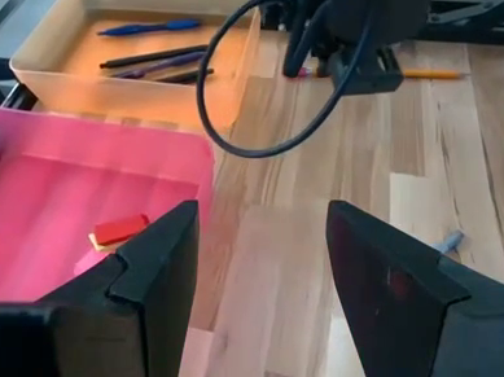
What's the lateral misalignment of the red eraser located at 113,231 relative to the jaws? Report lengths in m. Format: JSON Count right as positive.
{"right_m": -0.114}
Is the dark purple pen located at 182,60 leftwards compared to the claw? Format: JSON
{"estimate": true}
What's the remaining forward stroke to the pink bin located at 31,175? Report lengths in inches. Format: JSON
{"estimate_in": 12.0}
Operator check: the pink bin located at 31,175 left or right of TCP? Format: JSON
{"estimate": "left"}
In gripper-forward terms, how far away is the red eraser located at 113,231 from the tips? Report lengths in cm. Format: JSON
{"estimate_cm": 22.2}
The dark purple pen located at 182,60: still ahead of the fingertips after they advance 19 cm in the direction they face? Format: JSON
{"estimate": true}
